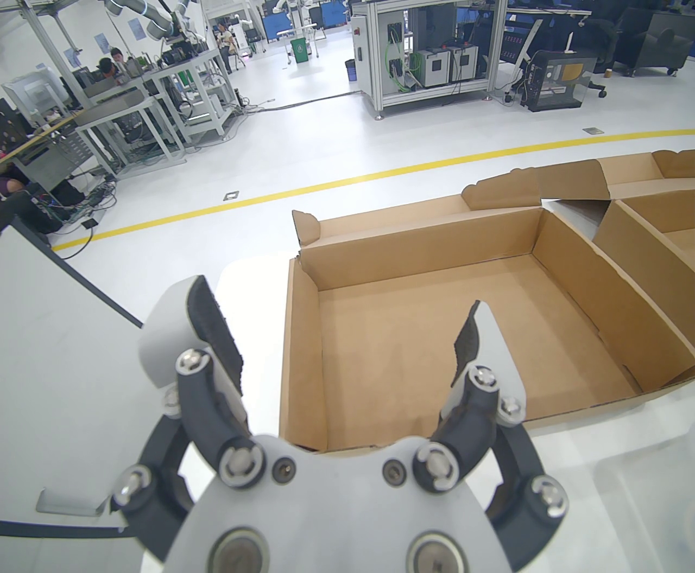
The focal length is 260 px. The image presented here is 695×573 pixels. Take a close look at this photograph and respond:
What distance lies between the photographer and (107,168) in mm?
3062

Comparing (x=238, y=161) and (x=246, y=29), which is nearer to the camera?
(x=238, y=161)

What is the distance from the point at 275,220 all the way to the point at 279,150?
125.8 centimetres

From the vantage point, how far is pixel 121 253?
194.7cm

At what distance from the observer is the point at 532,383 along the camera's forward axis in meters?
0.24

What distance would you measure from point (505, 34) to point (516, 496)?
3716 mm

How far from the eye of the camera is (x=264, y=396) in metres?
0.29

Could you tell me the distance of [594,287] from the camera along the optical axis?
252mm

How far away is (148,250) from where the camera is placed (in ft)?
6.22

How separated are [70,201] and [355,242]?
3997mm

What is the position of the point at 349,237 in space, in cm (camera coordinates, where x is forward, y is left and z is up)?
(34.1, -1.4, 6.9)

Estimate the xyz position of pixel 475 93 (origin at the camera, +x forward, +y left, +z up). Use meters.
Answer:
(2.736, -1.513, 2.174)

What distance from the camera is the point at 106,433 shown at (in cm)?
43.2

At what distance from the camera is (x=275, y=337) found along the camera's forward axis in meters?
0.34

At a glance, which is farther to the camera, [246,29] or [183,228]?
[246,29]

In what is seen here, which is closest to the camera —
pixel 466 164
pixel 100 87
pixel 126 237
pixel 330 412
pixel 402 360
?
pixel 330 412

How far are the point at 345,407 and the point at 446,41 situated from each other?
12.961ft

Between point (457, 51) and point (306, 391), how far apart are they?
132.48 inches

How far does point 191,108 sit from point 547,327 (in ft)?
13.58

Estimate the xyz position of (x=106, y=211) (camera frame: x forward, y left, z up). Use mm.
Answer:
(2531, 2381, 803)

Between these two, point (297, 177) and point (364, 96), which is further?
point (364, 96)

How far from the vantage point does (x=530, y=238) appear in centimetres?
32.5

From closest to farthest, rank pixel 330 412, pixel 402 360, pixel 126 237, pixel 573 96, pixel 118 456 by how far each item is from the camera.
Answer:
pixel 330 412 → pixel 402 360 → pixel 118 456 → pixel 126 237 → pixel 573 96
